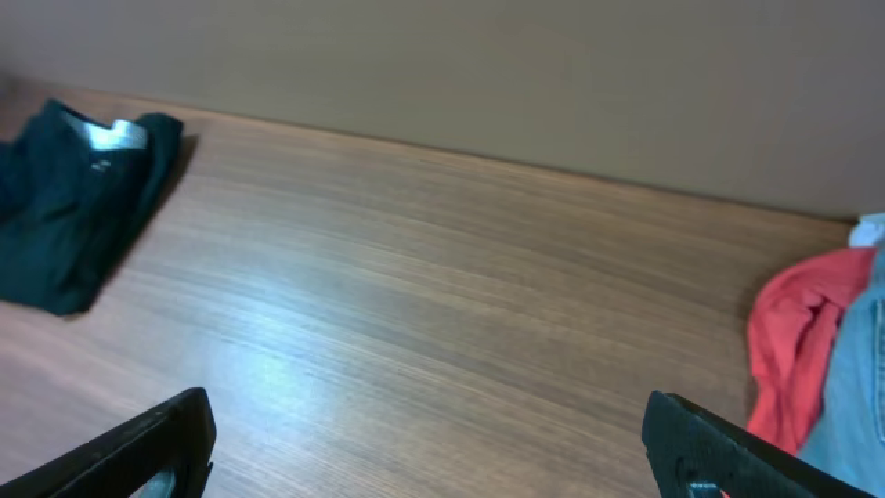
Which direction along each gripper axis, and how far, to get the fingertips on the denim at <844, 450>, in m?
=> right: 0.271, down: 0.176 and forward: 0.146
Where does the red garment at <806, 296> sit, left or right, with respect to the gripper?
=> right
Distance the end effector must still advance to draw even with the red garment, in m?
=> 0.244
